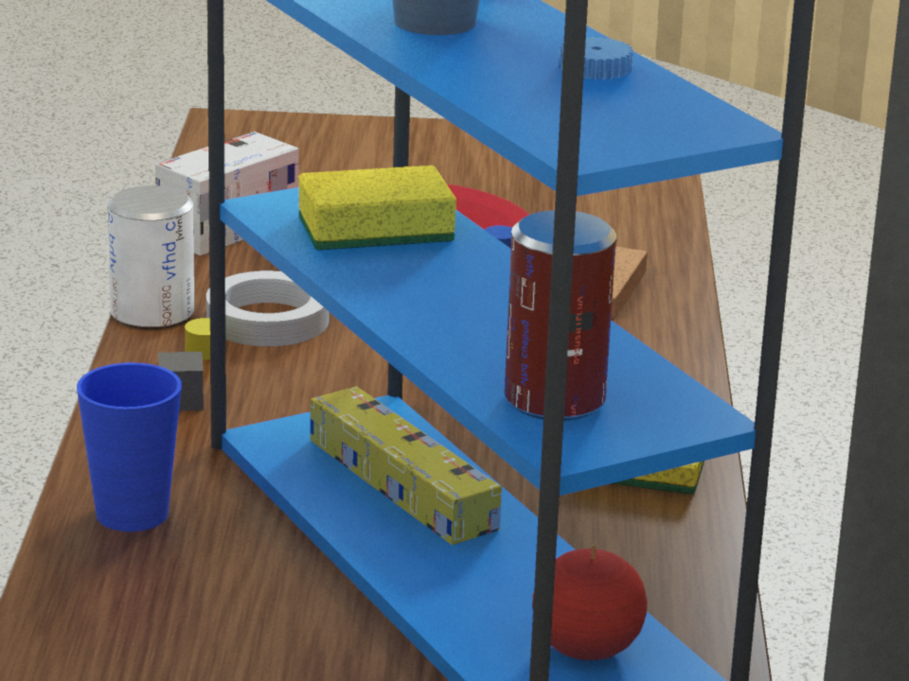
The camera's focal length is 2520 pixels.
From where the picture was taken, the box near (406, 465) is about 1.89 m away.
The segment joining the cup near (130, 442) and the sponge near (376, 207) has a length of 0.25 m.
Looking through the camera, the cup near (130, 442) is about 1.85 m away.
